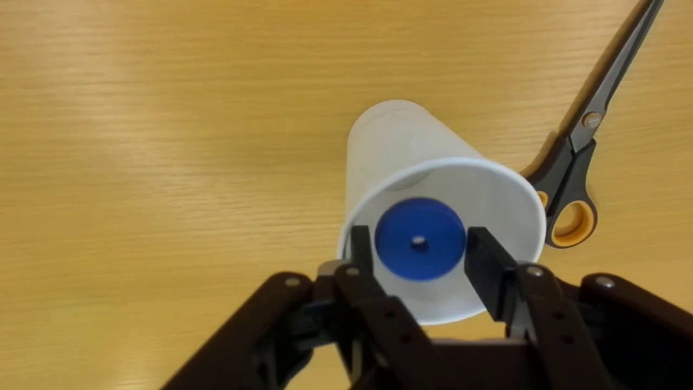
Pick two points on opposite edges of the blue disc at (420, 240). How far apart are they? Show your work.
Real span ≈ 3.7 cm
Edges: (420, 197), (420, 281)
Span in the image = 281 - 197 = 84 px
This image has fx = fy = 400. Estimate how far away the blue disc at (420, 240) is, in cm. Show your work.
Depth = focal length · real span / span in the image = 400 · 3.7 / 84 = 17.6 cm
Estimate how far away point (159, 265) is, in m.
0.29
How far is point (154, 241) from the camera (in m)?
0.28
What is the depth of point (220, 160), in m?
0.25
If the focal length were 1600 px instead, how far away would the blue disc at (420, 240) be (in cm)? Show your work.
Depth = focal length · real span / span in the image = 1600 · 3.7 / 84 = 70.5 cm
